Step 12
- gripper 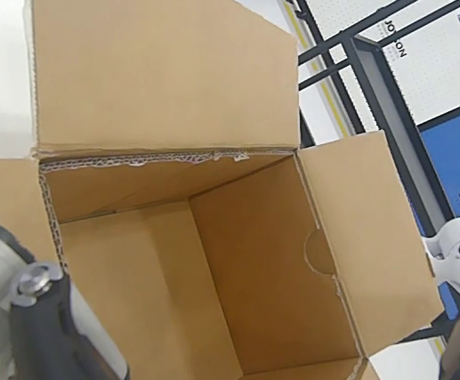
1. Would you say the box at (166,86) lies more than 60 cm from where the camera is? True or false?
false
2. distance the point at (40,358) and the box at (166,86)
22.0 cm
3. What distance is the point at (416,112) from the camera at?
295.4 cm
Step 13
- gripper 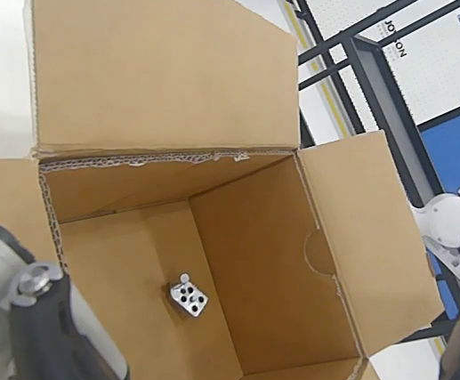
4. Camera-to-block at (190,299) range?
45.5 cm
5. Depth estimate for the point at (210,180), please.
44.1 cm
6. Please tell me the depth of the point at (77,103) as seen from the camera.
22.2 cm
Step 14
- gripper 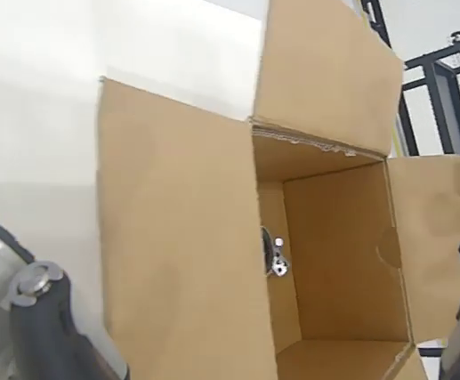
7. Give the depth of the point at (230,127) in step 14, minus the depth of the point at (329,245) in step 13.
-19.3 cm
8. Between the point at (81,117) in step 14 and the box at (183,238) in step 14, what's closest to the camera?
the box at (183,238) in step 14
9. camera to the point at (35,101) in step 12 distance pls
20.7 cm
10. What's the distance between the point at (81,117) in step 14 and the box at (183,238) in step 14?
20.7 cm
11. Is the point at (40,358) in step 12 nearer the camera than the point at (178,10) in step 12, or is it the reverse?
the point at (40,358) in step 12
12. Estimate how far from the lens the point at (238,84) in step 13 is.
34.4 cm
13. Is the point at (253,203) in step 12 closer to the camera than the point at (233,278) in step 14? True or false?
false
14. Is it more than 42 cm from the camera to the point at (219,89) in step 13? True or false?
false
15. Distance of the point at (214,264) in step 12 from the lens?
52.1 cm
